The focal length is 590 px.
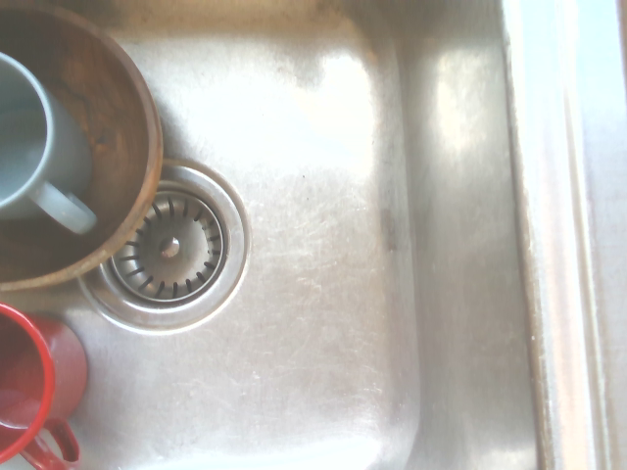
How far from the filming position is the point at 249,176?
32.8 cm

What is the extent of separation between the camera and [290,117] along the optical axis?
1.083 feet

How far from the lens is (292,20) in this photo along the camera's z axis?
330 mm

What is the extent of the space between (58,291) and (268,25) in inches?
7.25

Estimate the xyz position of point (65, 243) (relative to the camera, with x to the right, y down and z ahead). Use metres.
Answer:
(-0.134, 0.007, 0.320)

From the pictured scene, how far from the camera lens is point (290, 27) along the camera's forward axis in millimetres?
331

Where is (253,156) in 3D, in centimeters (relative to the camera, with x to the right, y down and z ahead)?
(-3.4, -4.1, 32.9)

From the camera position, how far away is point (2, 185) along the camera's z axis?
317mm

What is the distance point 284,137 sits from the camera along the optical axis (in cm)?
33.0

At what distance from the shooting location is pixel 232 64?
0.331 metres

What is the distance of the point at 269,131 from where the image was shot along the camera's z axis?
330 millimetres

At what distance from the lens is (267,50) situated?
0.331m

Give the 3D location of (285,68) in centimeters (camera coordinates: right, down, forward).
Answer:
(-1.6, -9.0, 33.1)

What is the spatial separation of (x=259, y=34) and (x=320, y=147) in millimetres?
71
